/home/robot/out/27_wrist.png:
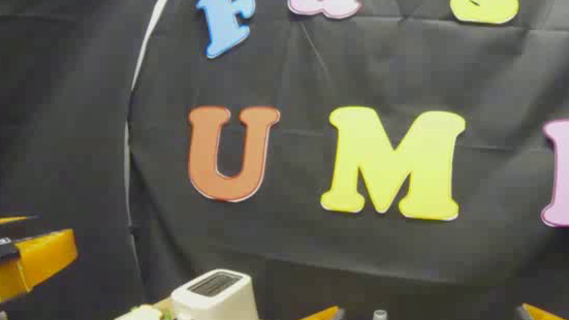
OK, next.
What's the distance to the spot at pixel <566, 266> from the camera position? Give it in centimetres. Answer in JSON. {"result_cm": 56.0}
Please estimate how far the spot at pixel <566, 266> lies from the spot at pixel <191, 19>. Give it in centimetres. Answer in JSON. {"result_cm": 150.6}
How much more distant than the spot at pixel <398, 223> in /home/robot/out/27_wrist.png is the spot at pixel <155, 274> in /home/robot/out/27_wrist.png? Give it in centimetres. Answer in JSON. {"result_cm": 33.2}
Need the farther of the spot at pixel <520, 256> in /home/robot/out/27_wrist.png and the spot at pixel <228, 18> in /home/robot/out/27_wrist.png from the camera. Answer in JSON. {"result": "spot at pixel <228, 18> in /home/robot/out/27_wrist.png"}
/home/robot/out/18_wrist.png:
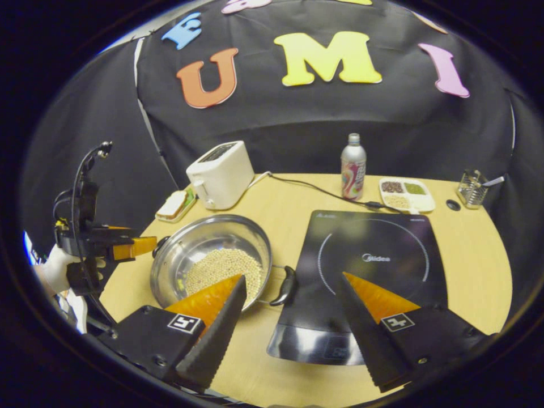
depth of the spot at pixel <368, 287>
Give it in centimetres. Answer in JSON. {"result_cm": 10.7}
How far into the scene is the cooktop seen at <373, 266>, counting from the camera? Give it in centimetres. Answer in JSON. {"result_cm": 25.9}
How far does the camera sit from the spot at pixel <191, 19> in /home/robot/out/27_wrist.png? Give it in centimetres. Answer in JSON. {"result_cm": 114.2}
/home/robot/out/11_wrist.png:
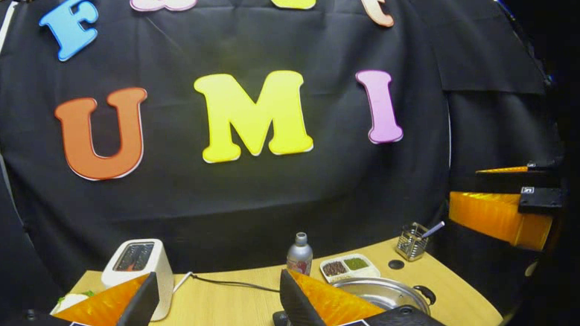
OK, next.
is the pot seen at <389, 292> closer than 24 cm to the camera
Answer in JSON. {"result": false}
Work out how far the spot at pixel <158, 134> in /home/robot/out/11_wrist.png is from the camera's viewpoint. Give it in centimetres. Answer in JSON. {"result_cm": 60.3}
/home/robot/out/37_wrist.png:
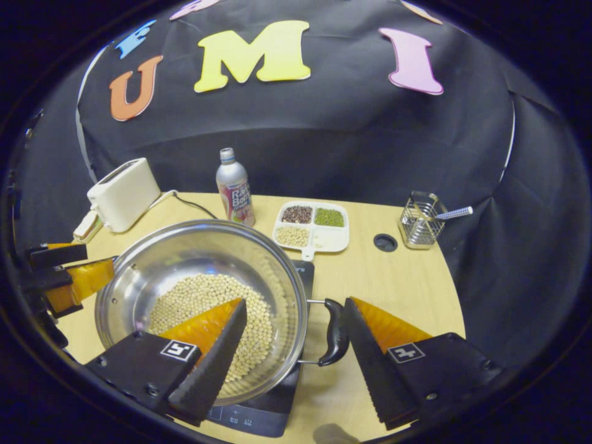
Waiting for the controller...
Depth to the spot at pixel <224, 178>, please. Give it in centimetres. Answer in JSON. {"result_cm": 35.2}
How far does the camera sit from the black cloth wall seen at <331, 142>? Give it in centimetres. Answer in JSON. {"result_cm": 51.5}
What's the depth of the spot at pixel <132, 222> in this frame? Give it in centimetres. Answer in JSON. {"result_cm": 44.4}
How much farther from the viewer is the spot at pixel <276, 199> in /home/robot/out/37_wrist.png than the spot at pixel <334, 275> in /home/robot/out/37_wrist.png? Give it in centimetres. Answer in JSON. {"result_cm": 20.7}
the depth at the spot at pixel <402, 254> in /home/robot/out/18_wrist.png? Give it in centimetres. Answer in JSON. {"result_cm": 25.7}
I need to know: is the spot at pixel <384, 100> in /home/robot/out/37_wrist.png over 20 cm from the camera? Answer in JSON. {"result": true}
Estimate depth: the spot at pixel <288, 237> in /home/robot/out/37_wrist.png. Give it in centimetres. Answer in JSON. {"result_cm": 40.0}
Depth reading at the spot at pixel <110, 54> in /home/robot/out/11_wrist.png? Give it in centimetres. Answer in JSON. {"result_cm": 50.4}
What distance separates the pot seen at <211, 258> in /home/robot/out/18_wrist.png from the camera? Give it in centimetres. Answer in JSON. {"result_cm": 38.6}
